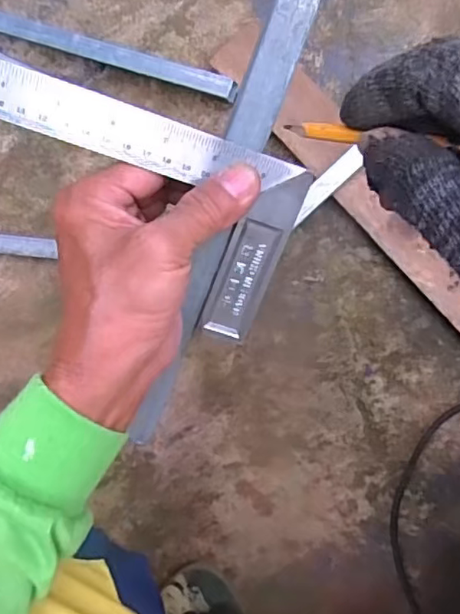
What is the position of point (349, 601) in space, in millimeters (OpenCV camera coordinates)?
(116, 282, 581)

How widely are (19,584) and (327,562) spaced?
1.261ft

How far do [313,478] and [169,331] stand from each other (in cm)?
36.3

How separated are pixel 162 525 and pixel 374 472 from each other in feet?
0.725

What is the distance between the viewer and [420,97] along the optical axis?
19.9cm

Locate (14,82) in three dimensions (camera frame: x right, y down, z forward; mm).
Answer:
(-97, -102, 259)

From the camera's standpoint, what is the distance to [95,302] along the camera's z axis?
9.98 inches

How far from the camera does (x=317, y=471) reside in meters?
0.583

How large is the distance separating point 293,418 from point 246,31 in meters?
0.388

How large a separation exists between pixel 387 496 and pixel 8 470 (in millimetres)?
420

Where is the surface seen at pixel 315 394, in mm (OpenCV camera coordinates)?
(84, 85, 577)

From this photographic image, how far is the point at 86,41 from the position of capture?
1.862 ft

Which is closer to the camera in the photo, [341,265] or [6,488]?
[6,488]

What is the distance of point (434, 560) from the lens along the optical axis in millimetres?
568

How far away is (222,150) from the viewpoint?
27.7 centimetres

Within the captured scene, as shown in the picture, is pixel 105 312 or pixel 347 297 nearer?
pixel 105 312

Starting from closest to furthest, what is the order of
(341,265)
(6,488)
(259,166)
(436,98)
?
(436,98) → (6,488) → (259,166) → (341,265)

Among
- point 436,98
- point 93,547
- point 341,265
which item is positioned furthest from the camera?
point 341,265

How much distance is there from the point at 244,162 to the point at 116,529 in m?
0.470

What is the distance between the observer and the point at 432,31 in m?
0.544

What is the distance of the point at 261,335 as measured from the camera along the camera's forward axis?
1.919 feet

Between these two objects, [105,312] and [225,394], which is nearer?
[105,312]

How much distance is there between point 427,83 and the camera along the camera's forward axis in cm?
19.5
